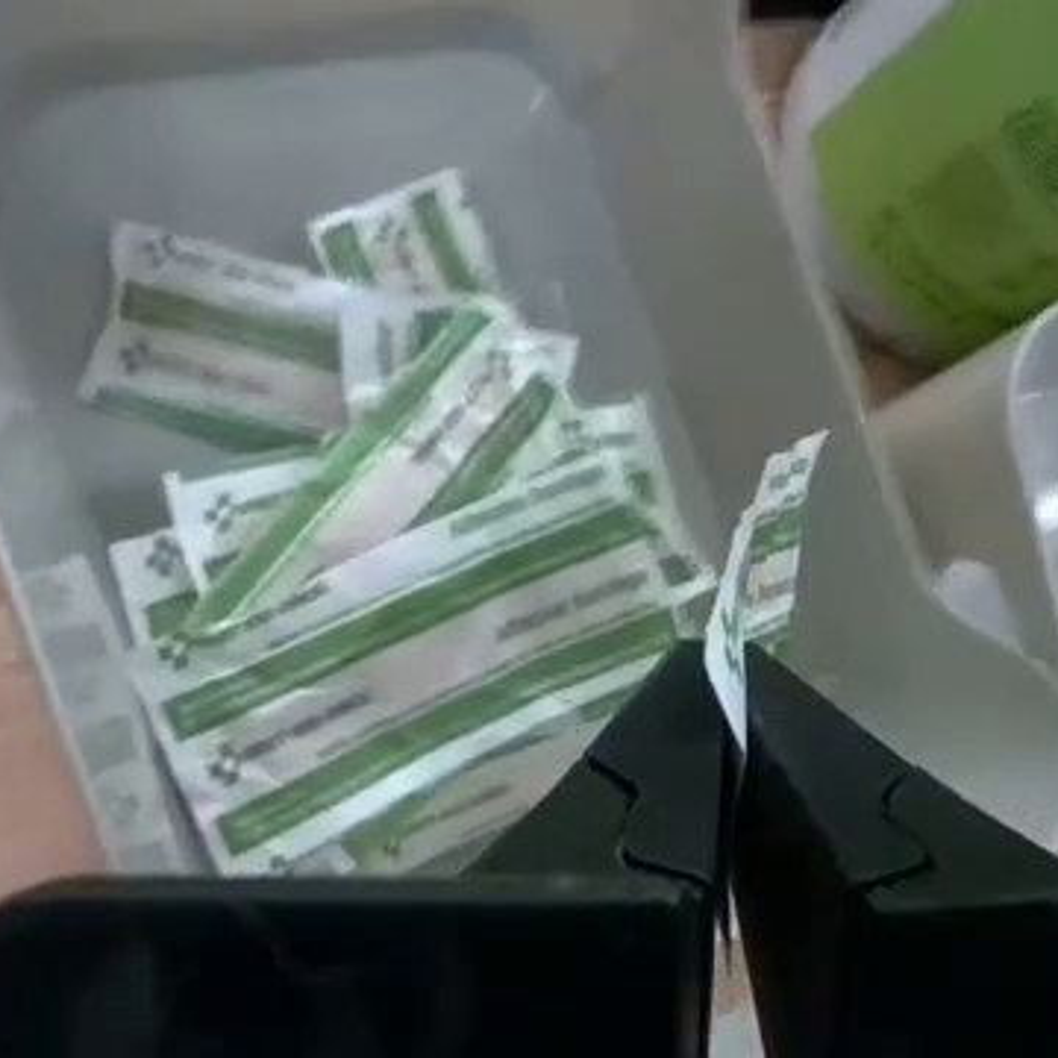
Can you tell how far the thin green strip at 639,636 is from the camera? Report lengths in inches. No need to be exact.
It's 7 in away.

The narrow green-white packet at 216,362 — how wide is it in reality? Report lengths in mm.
My estimate is 42 mm.

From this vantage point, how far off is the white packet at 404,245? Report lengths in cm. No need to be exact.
Maybe 19 cm.

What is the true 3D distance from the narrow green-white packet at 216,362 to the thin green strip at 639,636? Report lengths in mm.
It comes to 94 mm.

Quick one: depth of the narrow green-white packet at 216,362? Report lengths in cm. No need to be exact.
It's 18 cm away.

